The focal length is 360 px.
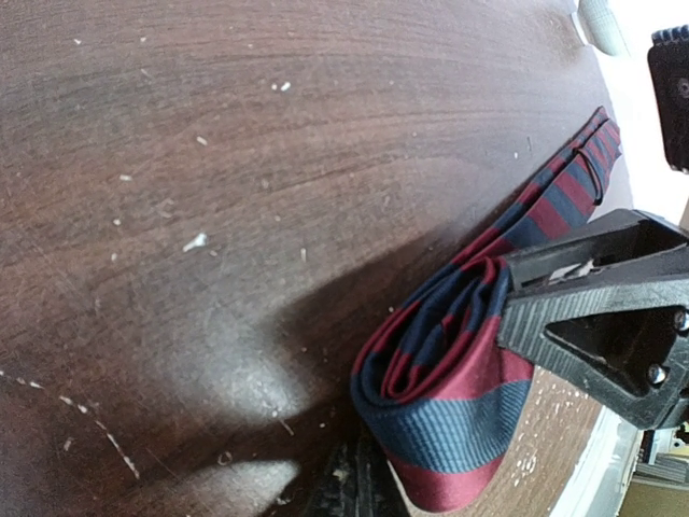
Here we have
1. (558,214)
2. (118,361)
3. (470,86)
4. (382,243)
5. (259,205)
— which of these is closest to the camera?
(118,361)

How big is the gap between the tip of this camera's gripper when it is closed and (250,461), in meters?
0.03

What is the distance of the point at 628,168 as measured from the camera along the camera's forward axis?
45.5cm

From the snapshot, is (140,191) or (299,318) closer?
(140,191)

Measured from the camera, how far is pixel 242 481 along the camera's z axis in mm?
76

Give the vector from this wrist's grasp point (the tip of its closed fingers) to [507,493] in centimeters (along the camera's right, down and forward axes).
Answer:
(8.4, 7.2, 6.9)

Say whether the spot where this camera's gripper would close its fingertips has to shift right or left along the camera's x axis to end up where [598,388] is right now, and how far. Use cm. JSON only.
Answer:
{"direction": "right", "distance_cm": 8.0}

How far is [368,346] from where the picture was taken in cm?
9.8

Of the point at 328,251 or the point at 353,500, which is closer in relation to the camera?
the point at 353,500

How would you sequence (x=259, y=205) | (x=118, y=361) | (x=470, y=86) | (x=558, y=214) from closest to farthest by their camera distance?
(x=118, y=361) → (x=259, y=205) → (x=470, y=86) → (x=558, y=214)

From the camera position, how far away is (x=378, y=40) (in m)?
0.11

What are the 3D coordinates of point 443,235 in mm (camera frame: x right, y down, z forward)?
(31, -12, 126)

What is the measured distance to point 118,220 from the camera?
0.06 metres

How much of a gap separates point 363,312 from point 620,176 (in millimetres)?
481

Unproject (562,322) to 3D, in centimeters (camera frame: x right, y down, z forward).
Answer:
(6.9, 1.8, 10.6)

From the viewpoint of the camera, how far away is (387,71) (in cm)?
11.2

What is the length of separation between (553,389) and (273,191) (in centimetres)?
20.8

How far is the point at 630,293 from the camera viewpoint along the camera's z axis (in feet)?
0.28

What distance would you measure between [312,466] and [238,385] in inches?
1.32

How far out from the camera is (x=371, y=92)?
107mm

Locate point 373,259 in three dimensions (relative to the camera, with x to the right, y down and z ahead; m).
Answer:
(0.005, -0.003, 0.104)

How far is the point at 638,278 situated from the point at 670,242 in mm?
42

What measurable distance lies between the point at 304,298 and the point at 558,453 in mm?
240

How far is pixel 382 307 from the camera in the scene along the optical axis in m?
0.11

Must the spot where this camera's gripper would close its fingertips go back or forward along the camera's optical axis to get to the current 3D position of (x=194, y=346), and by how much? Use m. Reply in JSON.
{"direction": "back", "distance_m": 0.021}

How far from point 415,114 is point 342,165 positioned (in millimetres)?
41

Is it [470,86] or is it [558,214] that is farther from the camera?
[558,214]
